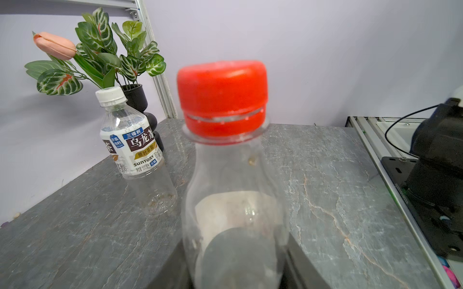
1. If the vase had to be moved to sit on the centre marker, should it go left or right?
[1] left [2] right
2
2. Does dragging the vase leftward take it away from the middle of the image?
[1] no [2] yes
2
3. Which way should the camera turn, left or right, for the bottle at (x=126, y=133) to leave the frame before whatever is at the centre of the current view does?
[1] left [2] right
2
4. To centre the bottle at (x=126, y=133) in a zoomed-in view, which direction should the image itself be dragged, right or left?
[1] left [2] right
2
